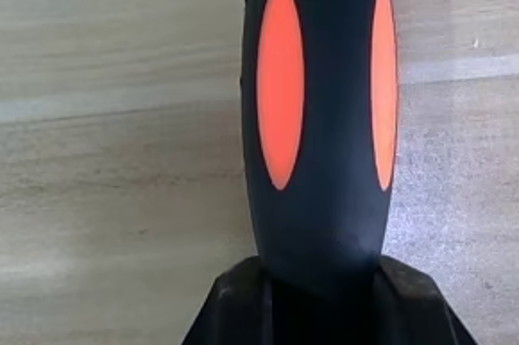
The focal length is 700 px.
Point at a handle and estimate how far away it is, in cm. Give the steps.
Pixel: (317, 68)
Opposite edges: (242, 99), (396, 99)
Size in pixels = 396 − 242 = 154 px
Real size ≈ 2.3 cm
Depth = focal length × real size / size in pixels = 700 × 2.3 / 154 = 10.5 cm
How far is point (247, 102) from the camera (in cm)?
10.6
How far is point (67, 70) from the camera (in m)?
0.128
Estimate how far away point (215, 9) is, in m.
0.128
